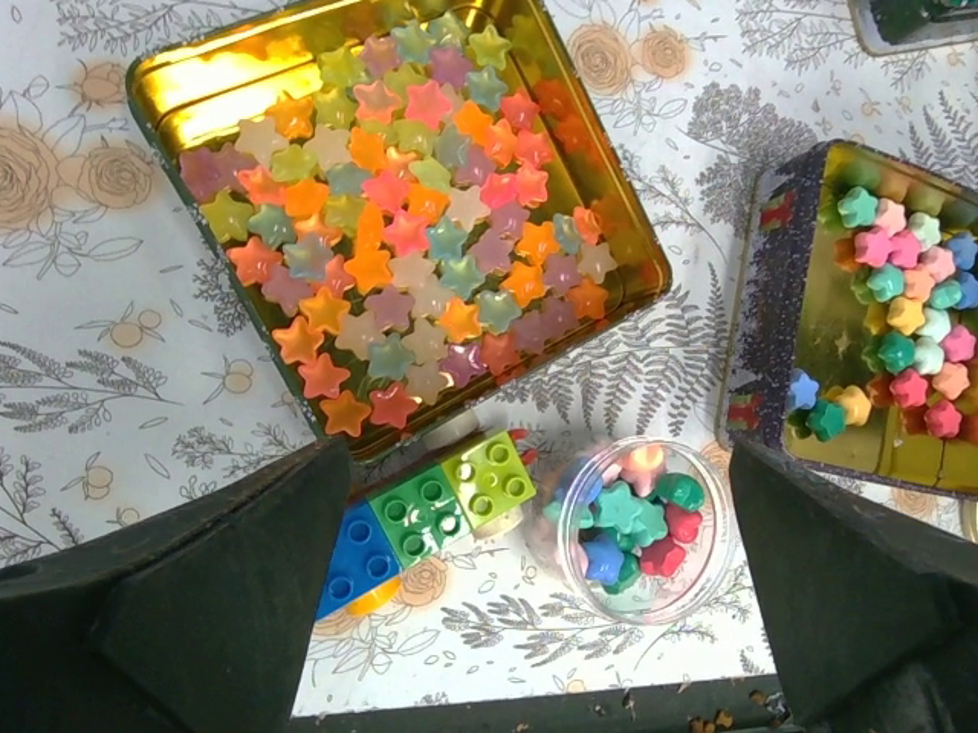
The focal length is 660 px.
Looking down the gripper's axis, the fingertips are behind the gold tin seen at (205, 84) by 0.177 m.
Looking down the gripper's axis, the fingertips are behind the jar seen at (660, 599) by 0.042 m.
Lining my fingers up with the gold tin seen at (205, 84) takes a sideways move of 0.135 m to the left.
Relative to the end effector, the jar falls on the right.
